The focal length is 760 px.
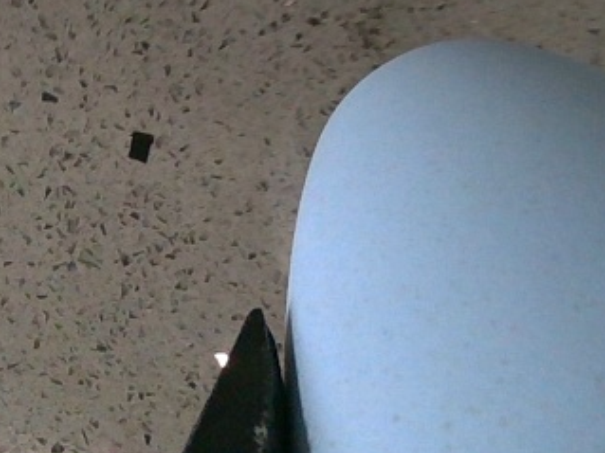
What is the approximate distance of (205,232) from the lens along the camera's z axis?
19.9 centimetres

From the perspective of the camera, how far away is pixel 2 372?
7.88 inches

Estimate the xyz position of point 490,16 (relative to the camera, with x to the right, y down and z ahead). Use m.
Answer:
(0.047, -0.054, 0.196)

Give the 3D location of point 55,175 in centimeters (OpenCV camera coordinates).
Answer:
(-6.5, -1.3, 19.3)

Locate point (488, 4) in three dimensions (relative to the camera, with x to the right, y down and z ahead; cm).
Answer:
(4.7, -5.6, 19.6)

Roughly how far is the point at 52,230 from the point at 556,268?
154mm

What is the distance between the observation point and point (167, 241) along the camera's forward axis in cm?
19.8

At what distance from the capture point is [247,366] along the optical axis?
0.288 feet

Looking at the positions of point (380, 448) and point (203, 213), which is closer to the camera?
point (380, 448)

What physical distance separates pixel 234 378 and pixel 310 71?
0.123 m

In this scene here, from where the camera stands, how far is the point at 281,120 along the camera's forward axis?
196mm

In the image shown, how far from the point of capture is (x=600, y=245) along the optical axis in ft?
0.230

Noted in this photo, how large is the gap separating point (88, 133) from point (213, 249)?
4.5 centimetres

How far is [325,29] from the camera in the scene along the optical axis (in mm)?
193

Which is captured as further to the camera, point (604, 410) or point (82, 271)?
point (82, 271)

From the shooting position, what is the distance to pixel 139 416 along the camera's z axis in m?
0.205

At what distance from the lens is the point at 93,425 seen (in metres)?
0.205

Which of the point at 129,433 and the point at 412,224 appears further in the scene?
the point at 129,433

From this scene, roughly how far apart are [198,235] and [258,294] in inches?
0.88

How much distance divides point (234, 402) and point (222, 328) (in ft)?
0.404

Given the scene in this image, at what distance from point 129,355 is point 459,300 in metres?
0.147

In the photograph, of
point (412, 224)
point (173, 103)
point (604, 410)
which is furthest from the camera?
point (173, 103)

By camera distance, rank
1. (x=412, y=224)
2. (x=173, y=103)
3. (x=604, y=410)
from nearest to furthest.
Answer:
(x=604, y=410) < (x=412, y=224) < (x=173, y=103)
